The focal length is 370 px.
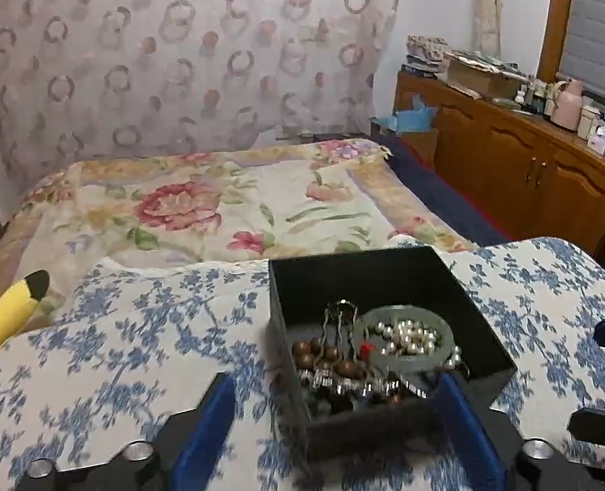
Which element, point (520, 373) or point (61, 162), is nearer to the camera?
point (520, 373)

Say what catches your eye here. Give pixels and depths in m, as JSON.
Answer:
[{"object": "black open box", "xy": [483, 341], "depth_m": 0.209}, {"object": "flowered bed", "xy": [220, 213], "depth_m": 0.972}]

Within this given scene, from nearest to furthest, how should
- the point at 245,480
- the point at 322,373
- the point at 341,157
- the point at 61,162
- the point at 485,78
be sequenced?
the point at 245,480, the point at 322,373, the point at 341,157, the point at 485,78, the point at 61,162

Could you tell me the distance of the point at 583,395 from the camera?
21.4cm

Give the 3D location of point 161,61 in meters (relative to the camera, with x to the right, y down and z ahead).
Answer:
(-0.736, -0.950, 1.614)

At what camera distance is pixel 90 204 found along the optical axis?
973 mm

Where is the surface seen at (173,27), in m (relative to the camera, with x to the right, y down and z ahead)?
(-0.668, -1.110, 1.534)

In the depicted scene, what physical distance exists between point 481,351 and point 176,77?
6.308 ft

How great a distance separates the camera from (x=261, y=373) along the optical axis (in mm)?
241

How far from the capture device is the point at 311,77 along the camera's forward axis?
191.6cm

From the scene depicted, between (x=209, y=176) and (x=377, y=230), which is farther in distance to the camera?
(x=209, y=176)

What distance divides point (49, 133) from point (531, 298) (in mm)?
2130

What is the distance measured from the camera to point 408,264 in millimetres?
276

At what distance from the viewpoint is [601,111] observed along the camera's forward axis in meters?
1.20

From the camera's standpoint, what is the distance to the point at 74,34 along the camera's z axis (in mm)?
1346

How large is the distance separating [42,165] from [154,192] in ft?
3.84

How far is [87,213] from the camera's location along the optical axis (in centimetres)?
93.5

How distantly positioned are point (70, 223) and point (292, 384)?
948 mm
